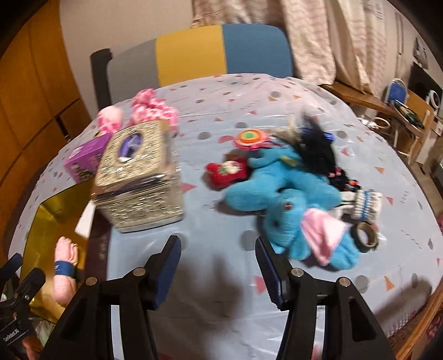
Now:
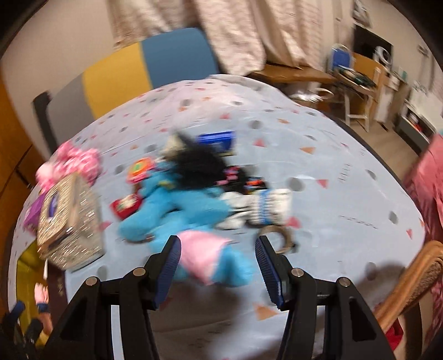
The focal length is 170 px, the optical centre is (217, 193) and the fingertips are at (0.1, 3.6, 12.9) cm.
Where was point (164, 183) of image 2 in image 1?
[285, 158]
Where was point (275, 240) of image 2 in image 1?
[363, 237]
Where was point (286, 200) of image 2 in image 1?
[380, 203]
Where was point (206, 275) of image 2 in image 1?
[330, 254]
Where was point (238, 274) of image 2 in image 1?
[349, 257]
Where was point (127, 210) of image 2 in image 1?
[230, 176]
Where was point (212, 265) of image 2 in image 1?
[336, 245]
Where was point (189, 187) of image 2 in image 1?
[308, 169]
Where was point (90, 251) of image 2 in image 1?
[171, 212]
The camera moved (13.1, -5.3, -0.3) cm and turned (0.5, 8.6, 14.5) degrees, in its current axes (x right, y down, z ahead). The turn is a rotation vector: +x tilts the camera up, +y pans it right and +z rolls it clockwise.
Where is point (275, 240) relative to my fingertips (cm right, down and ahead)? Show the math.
Match in image 1: (363, 237)
Lens distortion: too large to triangulate
Depth ≈ 23.1 cm
Right of the camera ≈ 8.5 cm
Down from the camera ≈ 6.9 cm
From the fingertips = (right, down, depth) − fingertips = (8.5, 6.9, 23.1) − (0.1, 3.6, 12.9) = (8.4, 3.3, 10.2) cm
Between the fingers? no
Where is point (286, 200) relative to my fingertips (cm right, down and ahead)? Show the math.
Match in image 1: (380, 203)
Lens distortion: too large to triangulate
Depth ≈ 21.3 cm
Right of the camera ≈ 9.2 cm
Down from the camera ≈ 1.0 cm
From the fingertips = (right, down, depth) − fingertips = (9.2, 1.0, 21.3) − (0.1, 3.6, 12.9) = (9.1, -2.6, 8.4) cm
Between the fingers? no
